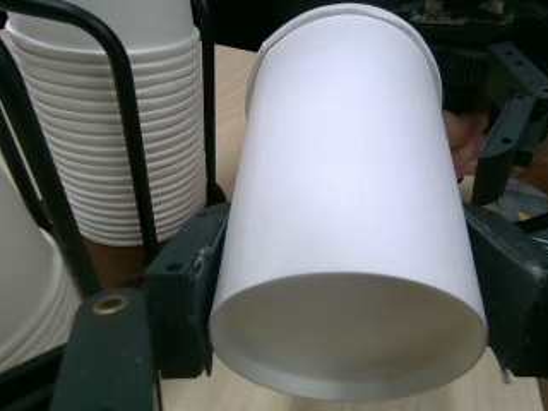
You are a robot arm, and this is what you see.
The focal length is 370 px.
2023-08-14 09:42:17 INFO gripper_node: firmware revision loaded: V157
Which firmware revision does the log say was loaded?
The log says firmware revision V157 was loaded.

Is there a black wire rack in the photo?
Yes, on the left.

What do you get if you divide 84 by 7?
Dividing 84 by 7 gives 12.

What's the distance from my viewpoint to pixel (268, 327)? Tell me briefly.
Close to 7.3 cm.

Of the cup seen at (346, 187) and pixel (139, 209), which lies nearer to the camera? Tell me briefly.
The cup seen at (346, 187), I think.

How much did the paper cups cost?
Can't tell from the photo.

Compute the depth difference, pixel (523, 113) minus pixel (403, 213). Tell me briefly.
5.4 cm more distance.

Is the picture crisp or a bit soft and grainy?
A bit soft and grainy.

